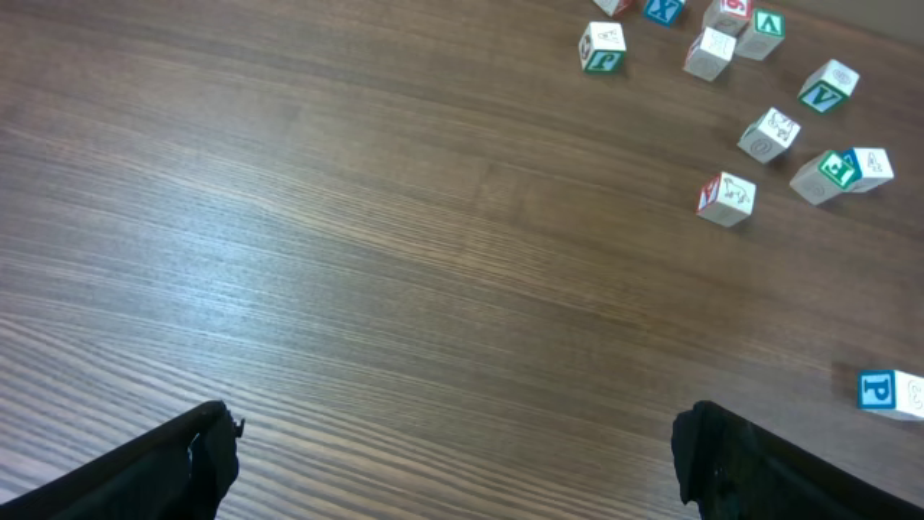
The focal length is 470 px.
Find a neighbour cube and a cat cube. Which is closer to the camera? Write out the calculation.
Neighbour cube: pixel (890, 389), depth ≈ 34.1 cm
Cat cube: pixel (768, 137), depth ≈ 40.2 cm
Comparison: 34.1 < 40.2
Closer: neighbour cube
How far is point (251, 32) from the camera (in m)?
0.413
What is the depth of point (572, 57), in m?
0.443
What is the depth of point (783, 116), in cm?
40.8
